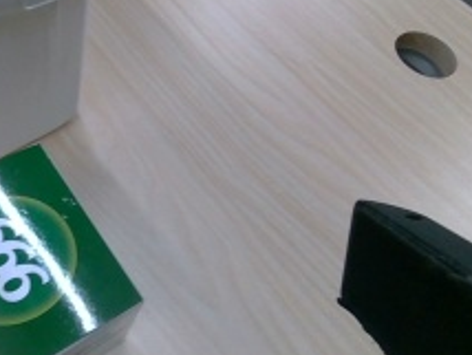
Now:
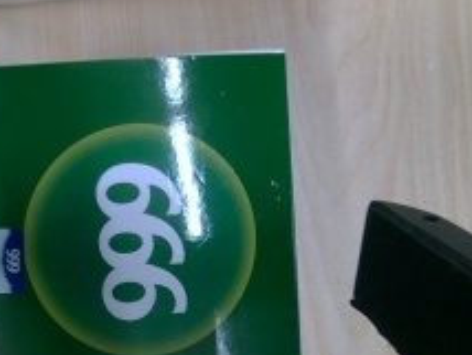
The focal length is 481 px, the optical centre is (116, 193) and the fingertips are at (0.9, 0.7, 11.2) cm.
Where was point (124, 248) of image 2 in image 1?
[0, 263]
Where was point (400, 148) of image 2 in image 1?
[171, 190]
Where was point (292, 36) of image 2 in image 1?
[73, 160]
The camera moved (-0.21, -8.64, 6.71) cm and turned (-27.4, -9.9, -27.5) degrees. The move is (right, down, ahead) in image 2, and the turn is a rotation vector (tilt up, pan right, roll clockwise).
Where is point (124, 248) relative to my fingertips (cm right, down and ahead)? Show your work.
Same point in image 1: (0, 263)
Lens distortion: small
Without the rotation = (0, 263) rotated by (27.4, 9.9, 27.5) degrees = (116, -9)
Shift in y = -9 - 248 = -257 px
Pixels from centre = -9 - 193 = -202 px
Depth = (focal length * move down - pixels from centre * move ahead) / shift = (481 * (-8.64) - (-202) * 6.71) / (-257) = (-4155.84 - (-1355.42)) / (-257) = -2800.42 / (-257) = 10.9 cm
Right of the camera = (x - centre x) * depth / focal length = (124 - 116) * 10.9 / 481 = 0.2 cm
Down from the camera = (y - centre y) * depth / focal length = (248 - 193) * 10.9 / 481 = 1.2 cm
Offset = (right, down, depth) - fingertips = (0.2, 1.2, 10.9) - (0.9, 0.7, 11.2) = (-0.7, 0.5, -0.3) cm
If I closed now, would that point be between the fingertips? yes
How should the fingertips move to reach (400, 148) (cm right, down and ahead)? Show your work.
Same point in image 1: (171, 190)
Lens distortion: small
Without the rotation = (171, 190) rotated by (27.4, 9.9, 27.5) degrees = (322, -1)
Shift in y = -1 - 148 = -149 px
Pixels from centre = -1 - 193 = -194 px
Depth = (focal length * move down - pixels from centre * move ahead) / shift = (481 * (-8.64) - (-194) * 6.71) / (-149) = (-4155.84 - (-1301.74)) / (-149) = -2854.1 / (-149) = 19.2 cm
Right of the camera = (x - centre x) * depth / focal length = (400 - 116) * 19.2 / 481 = 11.3 cm
Down from the camera = (y - centre y) * depth / focal length = (148 - 193) * 19.2 / 481 = -1.8 cm
Offset = (right, down, depth) - fingertips = (11.3, -1.8, 19.2) - (0.9, 0.7, 11.2) = (10.4, -2.5, 8.0) cm
If I closed now, would that point be between the fingertips? no
